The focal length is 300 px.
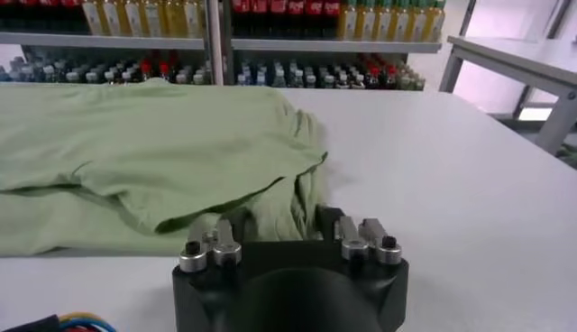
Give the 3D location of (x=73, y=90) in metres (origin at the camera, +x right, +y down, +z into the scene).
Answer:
(-0.315, -0.114, 0.427)

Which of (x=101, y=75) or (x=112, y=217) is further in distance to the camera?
(x=101, y=75)

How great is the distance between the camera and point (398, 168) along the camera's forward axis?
12.18 inches

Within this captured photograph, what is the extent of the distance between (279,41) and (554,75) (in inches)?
34.11

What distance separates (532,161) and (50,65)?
5.365 feet

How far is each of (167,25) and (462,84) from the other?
1.859 m

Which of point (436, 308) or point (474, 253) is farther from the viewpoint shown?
point (474, 253)

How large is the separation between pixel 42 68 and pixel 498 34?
2.453 metres

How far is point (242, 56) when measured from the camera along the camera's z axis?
1394 millimetres

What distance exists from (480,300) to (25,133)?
443 mm

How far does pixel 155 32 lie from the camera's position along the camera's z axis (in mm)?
1149

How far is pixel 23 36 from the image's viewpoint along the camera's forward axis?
1.087m

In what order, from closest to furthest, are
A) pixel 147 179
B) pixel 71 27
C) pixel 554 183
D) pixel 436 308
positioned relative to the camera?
pixel 436 308, pixel 147 179, pixel 554 183, pixel 71 27

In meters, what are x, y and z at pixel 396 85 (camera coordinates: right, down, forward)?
(0.474, -0.382, 1.354)

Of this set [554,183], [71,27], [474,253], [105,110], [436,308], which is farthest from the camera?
[71,27]

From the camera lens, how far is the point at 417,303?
18.2 centimetres

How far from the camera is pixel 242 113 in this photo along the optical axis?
399 mm

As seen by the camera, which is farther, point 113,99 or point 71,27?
point 71,27

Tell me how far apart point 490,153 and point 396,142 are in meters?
0.108

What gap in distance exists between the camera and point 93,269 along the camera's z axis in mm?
193

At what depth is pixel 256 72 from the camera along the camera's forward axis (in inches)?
53.51

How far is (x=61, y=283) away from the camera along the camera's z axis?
183 millimetres

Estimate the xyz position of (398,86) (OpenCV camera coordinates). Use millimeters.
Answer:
(485, -380, 1360)
